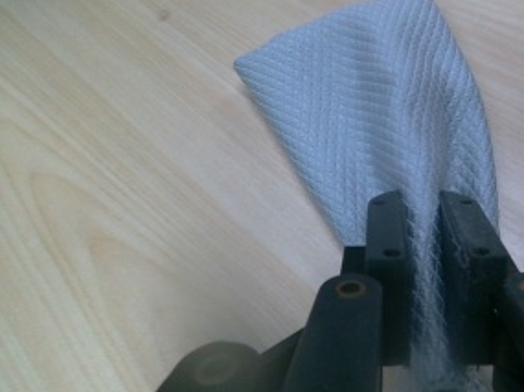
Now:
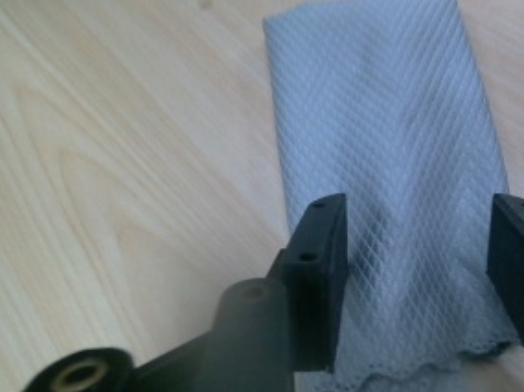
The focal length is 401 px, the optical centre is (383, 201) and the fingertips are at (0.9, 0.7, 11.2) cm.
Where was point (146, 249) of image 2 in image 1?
[118, 259]
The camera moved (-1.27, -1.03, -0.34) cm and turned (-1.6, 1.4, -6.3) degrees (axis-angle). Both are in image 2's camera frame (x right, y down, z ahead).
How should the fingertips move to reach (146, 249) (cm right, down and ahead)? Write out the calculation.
Match in image 1: (118, 259)
Lens distortion: small
Corrected for the turn = (118, 259) rotated by (1.6, -1.4, 6.3) degrees = (100, 218)
Shift in x = 100 − 146 = -46 px
Pixels from centre = 100 − 383 = -283 px
Depth = (focal length × move right − pixels from centre × move ahead) / shift = (401 × (-1.27) − (-283) × (-0.34)) / (-46) = (-509.27 − 96.22) / (-46) = -605.49 / (-46) = 13.2 cm
Right of the camera = (x − centre x) × depth / focal length = (146 − 383) × 13.2 / 401 = -7.8 cm
Down from the camera = (y − centre y) × depth / focal length = (249 − 201) × 13.2 / 401 = 1.6 cm
From the fingertips = (right, down, depth) − fingertips = (-7.8, 1.6, 13.2) − (0.9, 0.7, 11.2) = (-8.7, 0.9, 2.0) cm
Between the fingers? no
